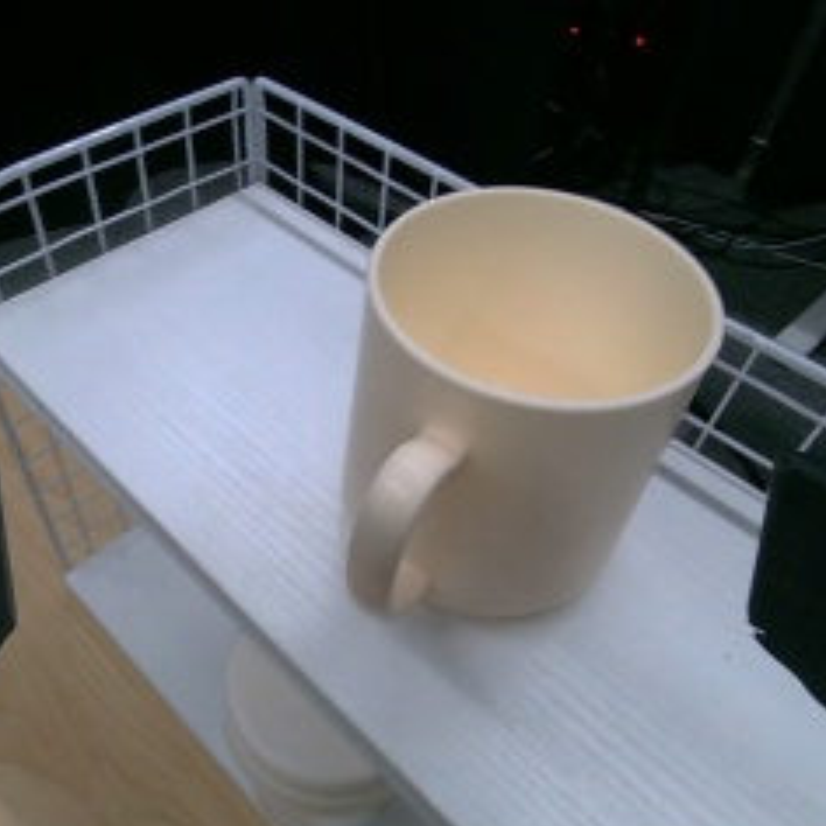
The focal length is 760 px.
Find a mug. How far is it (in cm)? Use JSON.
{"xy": [519, 404], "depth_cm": 15.0}
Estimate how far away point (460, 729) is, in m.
0.20
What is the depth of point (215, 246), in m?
0.33
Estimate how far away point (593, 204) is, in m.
0.20
